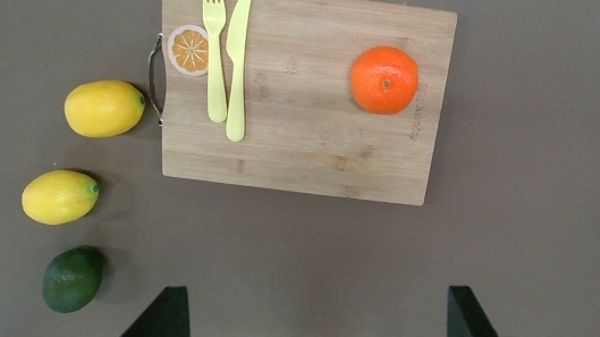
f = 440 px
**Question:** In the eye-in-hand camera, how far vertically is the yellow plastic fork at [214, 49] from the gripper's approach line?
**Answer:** up by 12.3 cm

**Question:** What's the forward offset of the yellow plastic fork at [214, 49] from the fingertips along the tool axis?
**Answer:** 34.3 cm

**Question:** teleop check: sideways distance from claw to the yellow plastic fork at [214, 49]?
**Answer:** left by 14.0 cm

